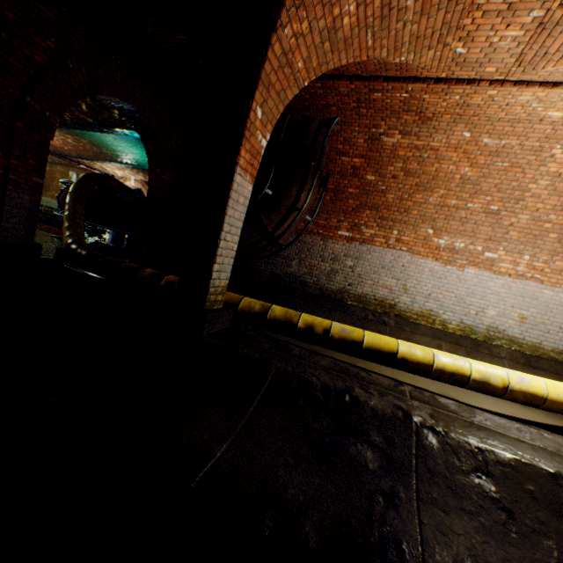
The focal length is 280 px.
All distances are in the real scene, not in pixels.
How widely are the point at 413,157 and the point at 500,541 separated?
257 inches

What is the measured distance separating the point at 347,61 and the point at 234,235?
2.73 m

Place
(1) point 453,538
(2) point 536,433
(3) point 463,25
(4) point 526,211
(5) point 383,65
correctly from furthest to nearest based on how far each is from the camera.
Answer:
(4) point 526,211 > (5) point 383,65 > (3) point 463,25 > (2) point 536,433 > (1) point 453,538

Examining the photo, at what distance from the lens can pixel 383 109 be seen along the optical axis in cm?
546

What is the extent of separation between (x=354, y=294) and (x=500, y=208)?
3.72 meters

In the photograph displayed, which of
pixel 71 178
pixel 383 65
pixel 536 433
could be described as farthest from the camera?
pixel 71 178

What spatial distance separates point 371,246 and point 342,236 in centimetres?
81

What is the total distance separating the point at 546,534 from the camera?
172 cm

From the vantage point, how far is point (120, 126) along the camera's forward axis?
32.6 ft

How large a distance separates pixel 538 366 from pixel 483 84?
19.1ft

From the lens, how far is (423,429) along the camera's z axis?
225 cm

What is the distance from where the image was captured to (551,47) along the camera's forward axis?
3.46 m

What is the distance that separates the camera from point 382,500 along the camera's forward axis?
1771 mm

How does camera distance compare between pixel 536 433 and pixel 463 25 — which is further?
pixel 463 25

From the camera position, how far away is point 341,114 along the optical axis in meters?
6.06

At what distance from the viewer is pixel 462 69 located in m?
4.19

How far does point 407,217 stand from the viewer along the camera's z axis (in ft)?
22.9

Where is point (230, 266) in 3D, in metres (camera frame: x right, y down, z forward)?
(-0.63, -0.18, 3.52)

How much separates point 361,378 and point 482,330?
5346mm

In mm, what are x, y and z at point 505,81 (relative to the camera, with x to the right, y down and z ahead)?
(3333, -2980, 4191)

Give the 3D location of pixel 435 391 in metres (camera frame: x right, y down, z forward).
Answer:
(2.46, 1.77, 4.52)

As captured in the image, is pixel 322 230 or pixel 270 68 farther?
pixel 322 230
